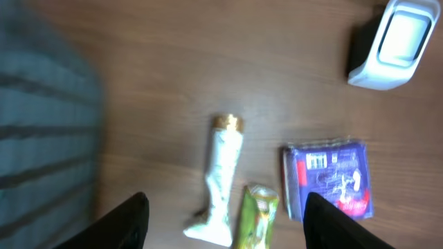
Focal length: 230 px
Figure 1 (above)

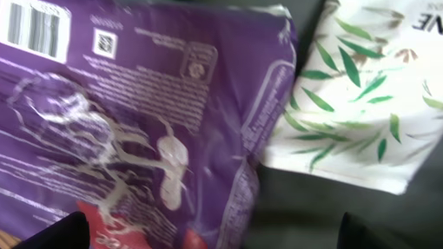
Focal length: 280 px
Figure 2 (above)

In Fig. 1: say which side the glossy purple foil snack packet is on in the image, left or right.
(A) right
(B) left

A

